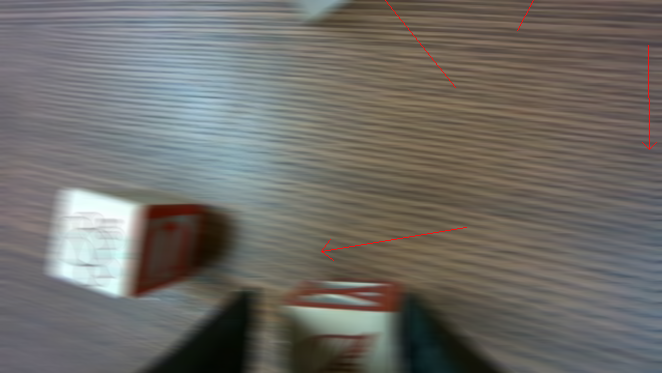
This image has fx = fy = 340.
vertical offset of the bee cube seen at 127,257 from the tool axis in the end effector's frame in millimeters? Up: 10 mm
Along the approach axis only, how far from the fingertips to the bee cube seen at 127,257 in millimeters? About 10 mm
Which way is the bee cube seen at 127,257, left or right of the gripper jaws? Left
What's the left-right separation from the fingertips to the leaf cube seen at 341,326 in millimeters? Right: 4 mm
